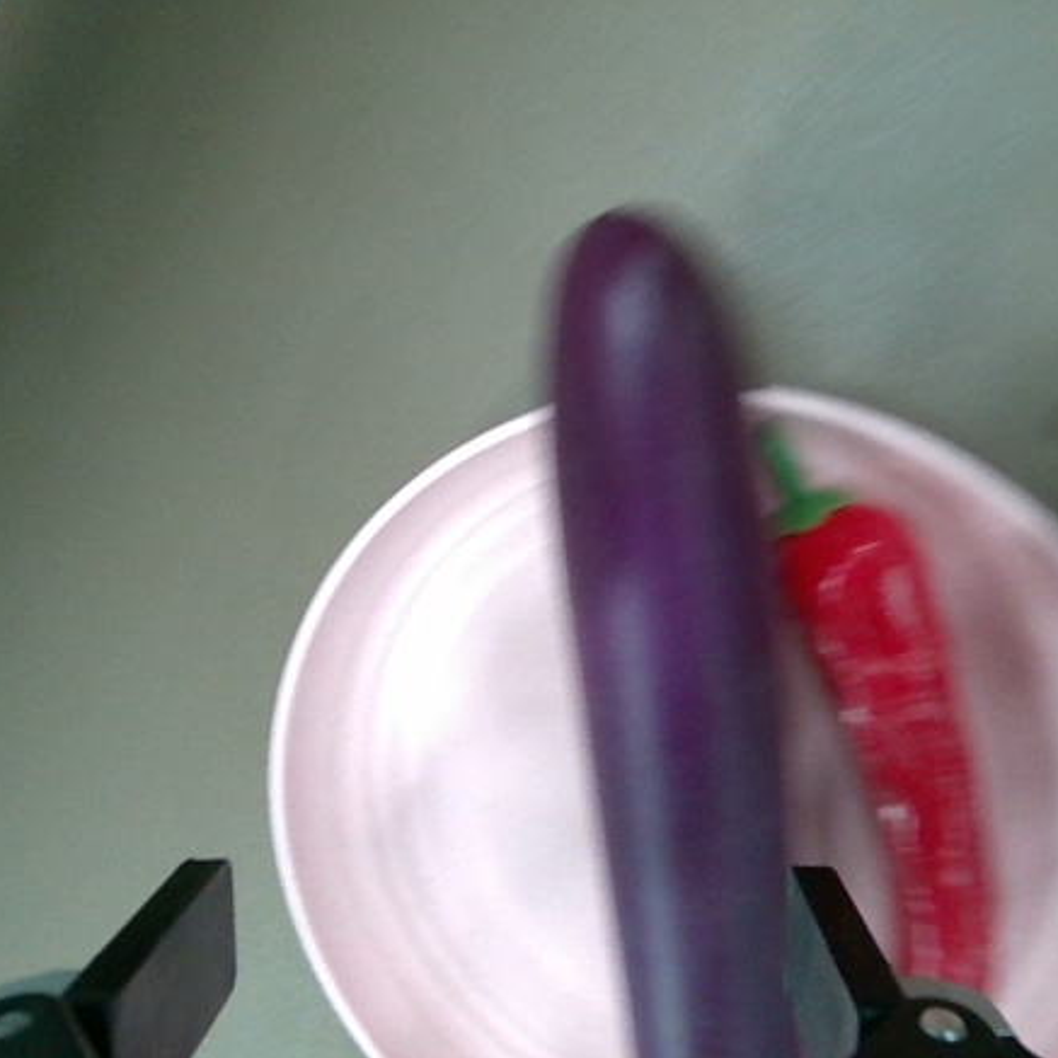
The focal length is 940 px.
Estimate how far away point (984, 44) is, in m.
0.185
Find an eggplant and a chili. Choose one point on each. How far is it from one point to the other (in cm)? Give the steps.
Eggplant: at (669, 737), depth ~ 17.0 cm
Chili: at (894, 725), depth ~ 18.6 cm
Difference across the image ~ 4.7 cm
Depth difference = 18.6 - 17.0 = 1.6 cm
Total distance = sqrt(difference across the image**2 + depth difference**2) = sqrt(4.7**2 + 1.6**2) = 5.0 cm
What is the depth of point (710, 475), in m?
0.162
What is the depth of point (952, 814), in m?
0.187
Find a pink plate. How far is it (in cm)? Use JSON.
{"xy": [422, 785], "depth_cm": 23.2}
